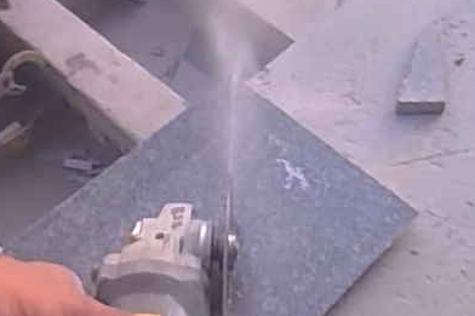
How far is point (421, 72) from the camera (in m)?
0.624
